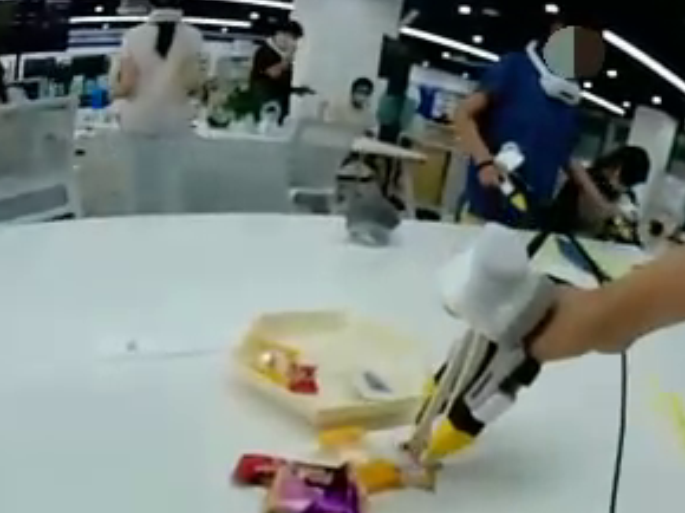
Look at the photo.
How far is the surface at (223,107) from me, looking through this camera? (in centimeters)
325.8

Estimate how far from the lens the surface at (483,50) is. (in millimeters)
5673

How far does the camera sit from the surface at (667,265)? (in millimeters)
306

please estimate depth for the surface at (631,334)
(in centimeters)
33.0

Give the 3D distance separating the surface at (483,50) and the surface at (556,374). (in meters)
5.897

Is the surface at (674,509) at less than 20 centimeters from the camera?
No.

